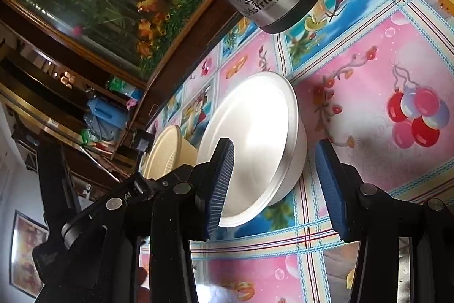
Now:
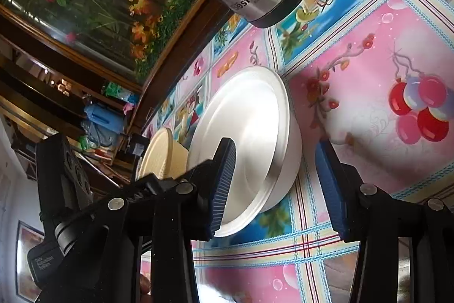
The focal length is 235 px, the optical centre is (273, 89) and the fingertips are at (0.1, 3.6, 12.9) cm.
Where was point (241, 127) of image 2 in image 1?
[248, 128]
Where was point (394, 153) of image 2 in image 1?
[390, 155]
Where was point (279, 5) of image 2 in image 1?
[289, 13]
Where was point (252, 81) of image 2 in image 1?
[262, 85]
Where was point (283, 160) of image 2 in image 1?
[291, 158]
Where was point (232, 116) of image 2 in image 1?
[241, 117]
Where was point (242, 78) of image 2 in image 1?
[253, 82]
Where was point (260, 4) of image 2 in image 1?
[270, 11]
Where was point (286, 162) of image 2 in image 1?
[294, 160]
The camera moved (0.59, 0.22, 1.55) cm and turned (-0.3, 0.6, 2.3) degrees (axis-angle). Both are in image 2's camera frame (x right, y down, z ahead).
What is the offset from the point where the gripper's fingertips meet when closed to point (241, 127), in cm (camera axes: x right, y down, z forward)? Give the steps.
In image 1: (248, 128)
Lens distortion: small
With the camera's turn undone = (248, 128) rotated by (0.3, -0.6, -2.3) degrees = (247, 128)
Shift in x = 247 − 241 = 6 px, too small to triangulate
Depth by eye ≈ 20.8 cm
Right of the camera = (x − centre x) × depth / focal length = (241 − 273) × 20.8 / 235 = -2.8 cm
Down from the camera = (y − centre y) × depth / focal length = (127 − 89) × 20.8 / 235 = 3.4 cm
Offset = (right, down, depth) − fingertips = (-2.8, 3.4, 20.8) − (0.1, 3.6, 12.9) = (-2.9, -0.2, 7.9) cm
Between the fingers? no
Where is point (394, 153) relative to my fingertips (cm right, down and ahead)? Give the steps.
In image 1: (390, 155)
Lens distortion: too large to triangulate
Depth by eye ≈ 11.3 cm
Right of the camera ≈ 6.6 cm
Down from the camera ≈ 3.5 cm
Offset = (right, down, depth) − fingertips = (6.6, 3.5, 11.3) − (0.1, 3.6, 12.9) = (6.5, -0.1, -1.6) cm
Between the fingers? no
